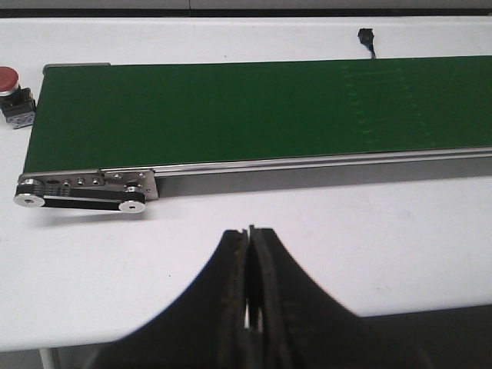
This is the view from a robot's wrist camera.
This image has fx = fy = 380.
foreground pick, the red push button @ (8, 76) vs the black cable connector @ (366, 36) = the red push button
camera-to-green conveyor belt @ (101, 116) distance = 16.7 inches
